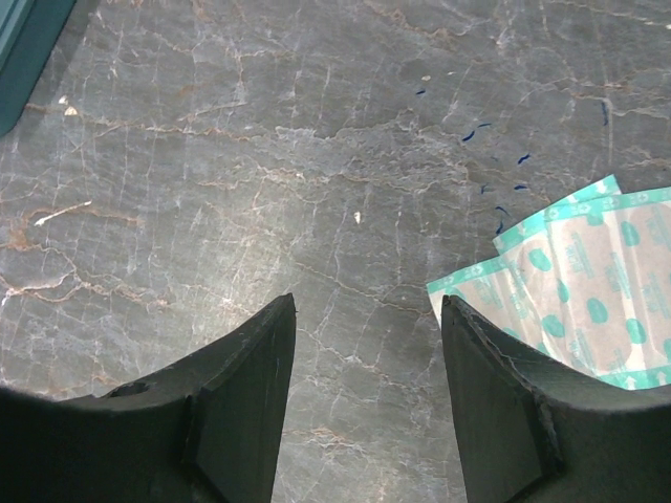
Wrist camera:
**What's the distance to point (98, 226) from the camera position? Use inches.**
9.6 inches

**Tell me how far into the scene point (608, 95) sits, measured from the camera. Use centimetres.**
20.1 centimetres

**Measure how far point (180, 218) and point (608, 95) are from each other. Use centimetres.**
21.6 centimetres

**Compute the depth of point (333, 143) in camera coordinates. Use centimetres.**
22.3 centimetres

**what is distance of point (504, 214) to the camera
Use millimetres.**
209 millimetres

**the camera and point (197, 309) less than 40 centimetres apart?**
Yep

